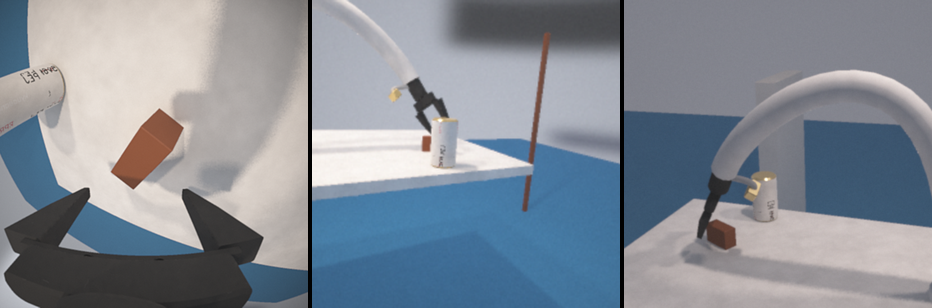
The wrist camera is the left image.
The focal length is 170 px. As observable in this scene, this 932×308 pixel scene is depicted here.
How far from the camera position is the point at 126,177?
0.173 meters

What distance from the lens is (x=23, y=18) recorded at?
2.898 ft

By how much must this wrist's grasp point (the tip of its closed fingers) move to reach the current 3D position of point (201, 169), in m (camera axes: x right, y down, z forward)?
(0.075, -0.023, 0.023)

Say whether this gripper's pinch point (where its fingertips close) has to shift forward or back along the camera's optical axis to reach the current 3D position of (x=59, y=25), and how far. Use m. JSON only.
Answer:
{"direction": "back", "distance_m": 0.026}

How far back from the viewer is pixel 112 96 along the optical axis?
7.11 inches

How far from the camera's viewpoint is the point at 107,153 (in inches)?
9.25

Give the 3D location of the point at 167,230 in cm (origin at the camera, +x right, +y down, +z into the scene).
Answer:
(2.7, 14.6, 29.4)

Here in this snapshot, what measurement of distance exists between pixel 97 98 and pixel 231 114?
153 mm

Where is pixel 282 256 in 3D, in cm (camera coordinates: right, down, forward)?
(27.2, 21.1, 22.8)

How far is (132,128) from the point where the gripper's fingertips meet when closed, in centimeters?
7.7

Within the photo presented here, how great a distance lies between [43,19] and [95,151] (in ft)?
0.724

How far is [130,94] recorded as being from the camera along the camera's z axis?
17.1 centimetres

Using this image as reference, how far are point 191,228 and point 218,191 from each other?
0.105 metres

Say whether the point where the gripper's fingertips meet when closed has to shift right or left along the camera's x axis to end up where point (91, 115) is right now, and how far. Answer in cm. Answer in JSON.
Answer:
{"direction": "left", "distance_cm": 6.3}

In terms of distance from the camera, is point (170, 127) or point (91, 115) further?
point (91, 115)

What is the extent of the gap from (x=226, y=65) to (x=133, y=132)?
127 millimetres

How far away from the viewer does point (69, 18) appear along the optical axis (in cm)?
13.5

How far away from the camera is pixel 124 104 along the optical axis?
0.592ft

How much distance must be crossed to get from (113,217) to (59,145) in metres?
2.063

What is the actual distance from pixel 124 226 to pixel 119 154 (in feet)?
7.161

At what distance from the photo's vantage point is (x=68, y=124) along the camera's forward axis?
233mm

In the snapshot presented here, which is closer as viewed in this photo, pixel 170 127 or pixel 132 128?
pixel 170 127

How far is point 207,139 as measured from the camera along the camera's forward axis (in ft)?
0.553

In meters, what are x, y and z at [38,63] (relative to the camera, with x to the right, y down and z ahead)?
(-0.174, -0.140, 0.187)
